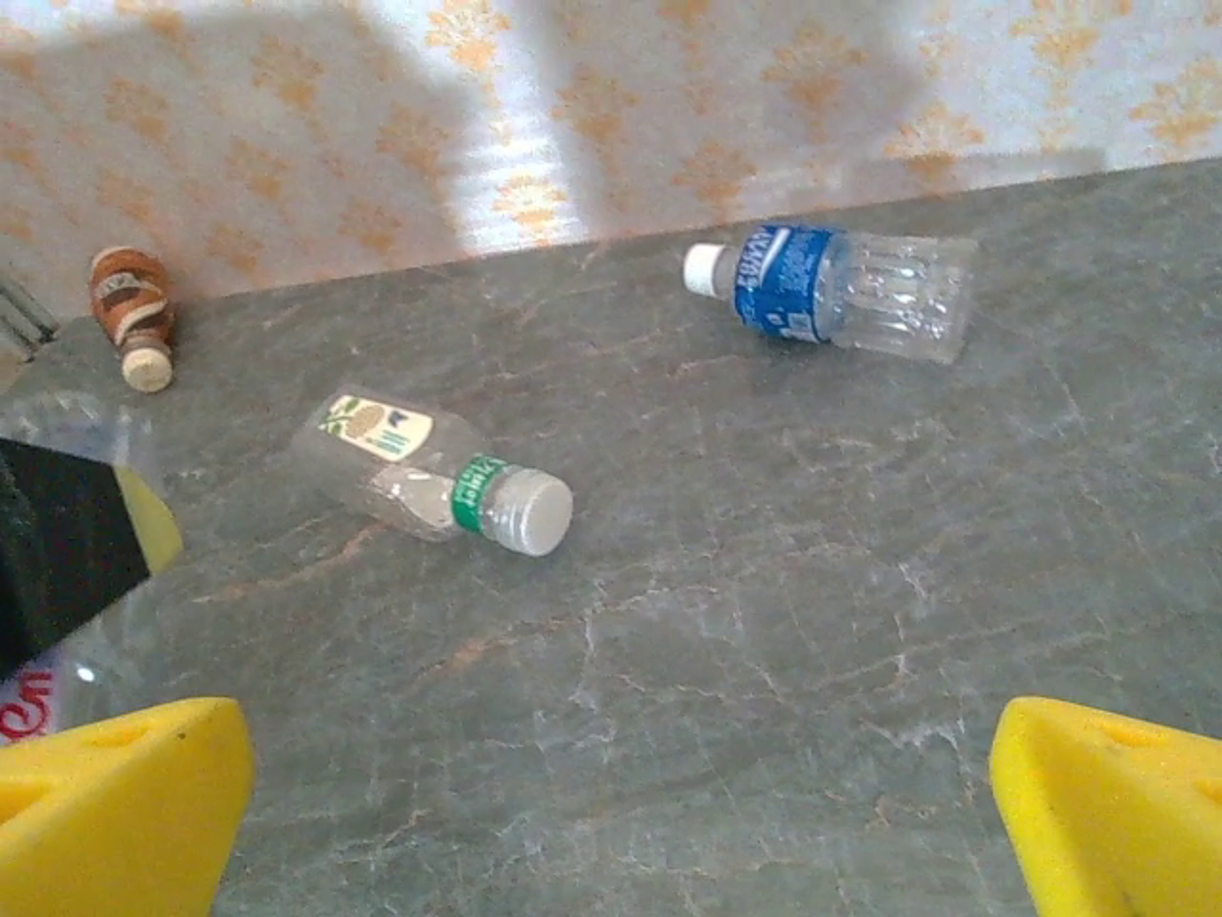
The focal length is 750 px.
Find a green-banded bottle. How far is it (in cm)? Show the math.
Pixel: (430, 476)
Opposite edges: (411, 532), (459, 417)
Apparent size = sqrt((459 - 411)^2 + (532 - 417)^2) = 125 px
True size ≈ 6.5 cm
Depth = focal length * true size / apparent size = 750 * 6.5 / 125 = 39.0 cm
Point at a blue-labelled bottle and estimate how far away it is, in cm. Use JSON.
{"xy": [841, 287], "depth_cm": 38.6}
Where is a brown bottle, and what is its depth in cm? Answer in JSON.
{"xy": [132, 308], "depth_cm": 60.6}
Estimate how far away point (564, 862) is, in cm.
28.4
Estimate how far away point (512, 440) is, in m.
0.450
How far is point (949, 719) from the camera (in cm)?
28.3
